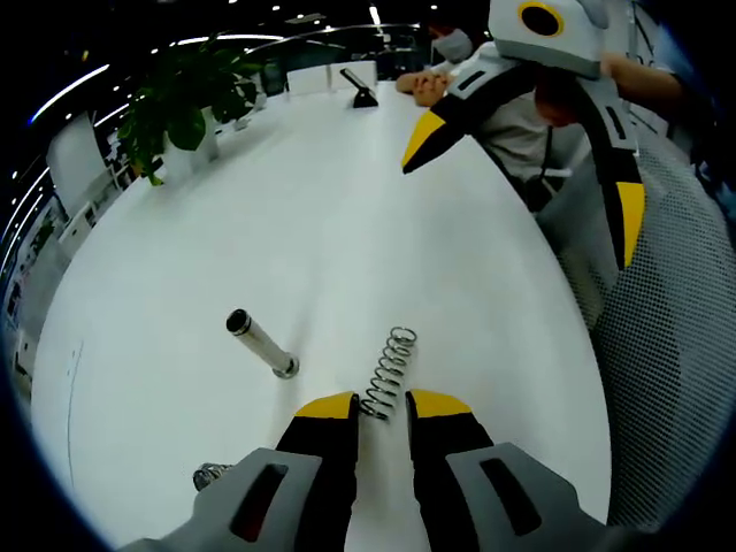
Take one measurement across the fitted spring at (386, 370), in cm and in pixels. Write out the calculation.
Real span ≈ 1.6 cm
Edge pixels: (377, 367), (403, 378)
Span in pixels = √((403 - 377)² + (378 - 367)²) = 28 px
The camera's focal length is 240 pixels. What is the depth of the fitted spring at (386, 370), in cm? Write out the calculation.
Distance from the camera = focal length × real span / span in pixels = 240 × 1.6 / 28 = 13.7 cm
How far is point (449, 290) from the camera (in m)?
0.17
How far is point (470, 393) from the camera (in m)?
0.12
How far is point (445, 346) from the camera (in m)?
0.14
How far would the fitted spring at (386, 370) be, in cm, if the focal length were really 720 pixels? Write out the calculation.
Distance from the camera = focal length × real span / span in pixels = 720 × 1.6 / 28 = 41.1 cm
